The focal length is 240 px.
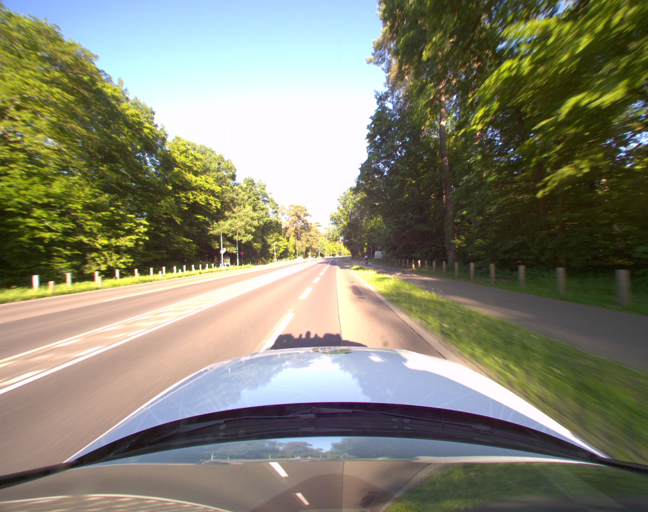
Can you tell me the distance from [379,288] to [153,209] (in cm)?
2491

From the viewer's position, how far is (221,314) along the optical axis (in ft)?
21.4

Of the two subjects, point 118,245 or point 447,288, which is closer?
point 447,288

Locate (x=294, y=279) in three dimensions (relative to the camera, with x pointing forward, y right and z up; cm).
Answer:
(1655, -234, -165)

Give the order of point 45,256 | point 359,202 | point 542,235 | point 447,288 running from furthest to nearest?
point 359,202
point 45,256
point 542,235
point 447,288

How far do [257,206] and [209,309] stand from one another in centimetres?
5433

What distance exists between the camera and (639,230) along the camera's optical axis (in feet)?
23.6

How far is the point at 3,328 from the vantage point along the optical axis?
5483mm

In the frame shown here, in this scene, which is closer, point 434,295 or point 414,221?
point 434,295

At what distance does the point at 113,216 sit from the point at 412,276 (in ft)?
73.7

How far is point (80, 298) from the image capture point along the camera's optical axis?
9.50 meters

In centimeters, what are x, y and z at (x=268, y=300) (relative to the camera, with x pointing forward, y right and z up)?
(856, -214, -159)

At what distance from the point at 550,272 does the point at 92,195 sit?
91.4 feet

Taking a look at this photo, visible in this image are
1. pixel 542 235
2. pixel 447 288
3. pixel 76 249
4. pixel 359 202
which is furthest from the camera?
pixel 359 202

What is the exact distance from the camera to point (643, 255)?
6507mm

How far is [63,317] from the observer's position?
6452 millimetres

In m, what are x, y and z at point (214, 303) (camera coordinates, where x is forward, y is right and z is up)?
(8.11, -3.83, -1.60)

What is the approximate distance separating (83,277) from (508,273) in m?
26.7

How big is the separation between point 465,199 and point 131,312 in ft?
52.8

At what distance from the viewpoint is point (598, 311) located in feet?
18.4

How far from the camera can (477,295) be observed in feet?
27.5

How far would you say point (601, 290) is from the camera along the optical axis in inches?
295
